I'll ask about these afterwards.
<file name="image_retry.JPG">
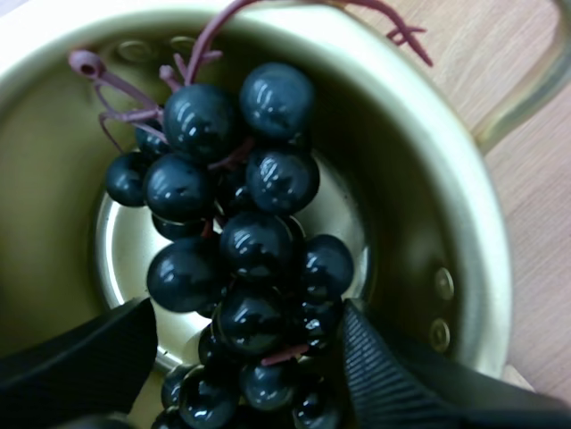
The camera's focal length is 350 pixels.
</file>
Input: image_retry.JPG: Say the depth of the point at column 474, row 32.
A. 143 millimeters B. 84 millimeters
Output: A
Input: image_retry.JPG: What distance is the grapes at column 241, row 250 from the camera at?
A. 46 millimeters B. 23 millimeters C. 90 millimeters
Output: C
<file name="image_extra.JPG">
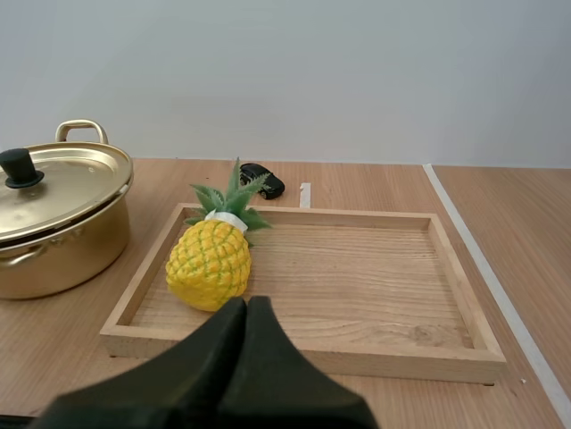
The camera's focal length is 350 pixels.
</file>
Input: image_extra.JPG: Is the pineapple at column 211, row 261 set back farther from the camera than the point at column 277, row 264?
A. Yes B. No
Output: B
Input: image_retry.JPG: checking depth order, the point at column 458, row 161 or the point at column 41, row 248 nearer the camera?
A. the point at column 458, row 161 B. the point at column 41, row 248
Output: A
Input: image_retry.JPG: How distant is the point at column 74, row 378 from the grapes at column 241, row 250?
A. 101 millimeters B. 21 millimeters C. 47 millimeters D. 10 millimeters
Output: C
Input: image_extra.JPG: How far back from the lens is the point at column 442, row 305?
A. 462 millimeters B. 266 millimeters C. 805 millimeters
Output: B
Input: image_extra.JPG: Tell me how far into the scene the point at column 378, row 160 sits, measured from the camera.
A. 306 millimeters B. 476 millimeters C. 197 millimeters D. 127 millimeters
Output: B
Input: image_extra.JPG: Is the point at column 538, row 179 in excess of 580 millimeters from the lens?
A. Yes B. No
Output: B
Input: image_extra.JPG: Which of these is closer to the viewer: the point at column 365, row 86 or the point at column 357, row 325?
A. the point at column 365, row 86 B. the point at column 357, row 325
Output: B
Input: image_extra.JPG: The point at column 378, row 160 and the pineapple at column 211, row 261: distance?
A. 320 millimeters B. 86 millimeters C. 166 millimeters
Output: A
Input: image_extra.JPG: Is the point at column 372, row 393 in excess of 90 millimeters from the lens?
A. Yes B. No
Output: A
